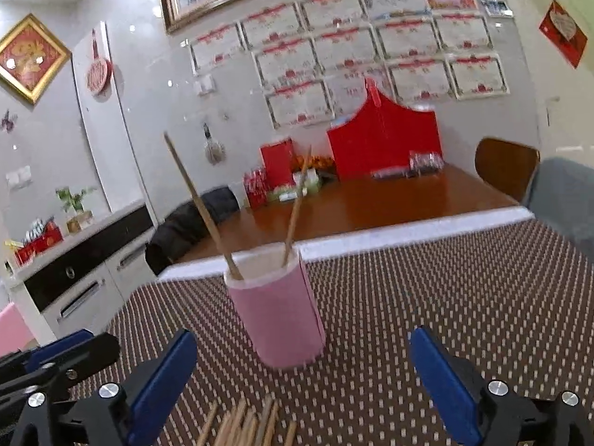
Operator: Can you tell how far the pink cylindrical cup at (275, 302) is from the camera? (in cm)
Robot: The camera is 26.0 cm from the pink cylindrical cup at (275, 302).
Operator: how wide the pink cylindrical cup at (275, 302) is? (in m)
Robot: roughly 0.076 m
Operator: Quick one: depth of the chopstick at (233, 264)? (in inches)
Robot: 11.6 in.
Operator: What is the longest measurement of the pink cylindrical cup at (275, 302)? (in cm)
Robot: around 13.2 cm
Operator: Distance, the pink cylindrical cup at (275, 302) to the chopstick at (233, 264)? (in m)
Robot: Straight line: 0.067 m.
